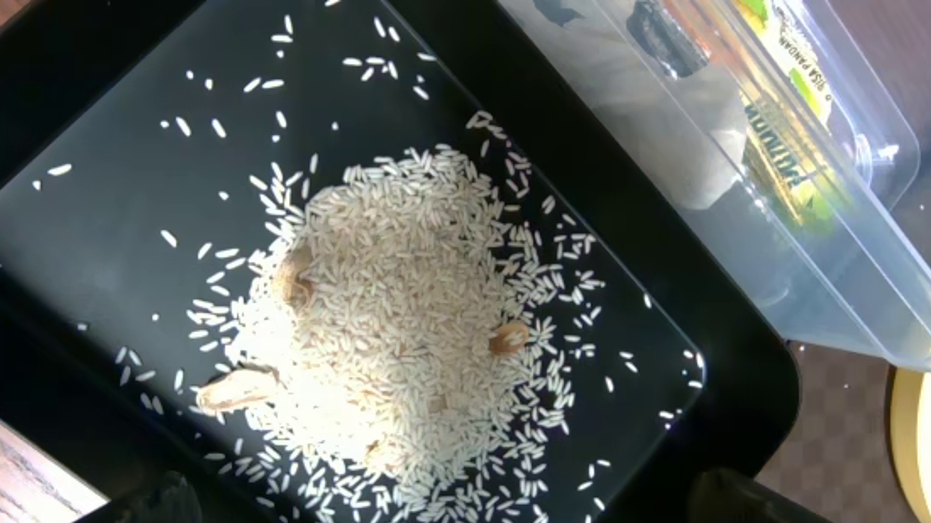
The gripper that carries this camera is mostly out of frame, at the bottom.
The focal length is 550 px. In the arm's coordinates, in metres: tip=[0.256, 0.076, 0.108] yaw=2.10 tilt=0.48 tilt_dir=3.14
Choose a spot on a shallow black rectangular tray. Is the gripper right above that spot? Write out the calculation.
Shallow black rectangular tray: pixel (66, 49)
Going straight down, the gripper lands at: (359, 382)
Error right in the image: about -0.087 m
Error up in the image: about 0.102 m
Image right, in the arm's axes = (cos(yaw), sin(yaw)) = (cos(2.10), sin(2.10)) = (-0.505, 0.863)
Image up, in the arm's axes = (-sin(yaw), cos(yaw)) = (-0.863, -0.505)
Move = error right * image right + error up * image up = -0.087 * (-0.505, 0.863) + 0.102 * (-0.863, -0.505) = (-0.044, -0.127) m
New position = tip + move = (0.256, 0.076) + (-0.044, -0.127) = (0.212, -0.051) m
Length of the move = sqrt((-0.044)^2 + (-0.127)^2) = 0.134 m
Lined up (within 0.02 m)? 0.134 >= 0.02, so no
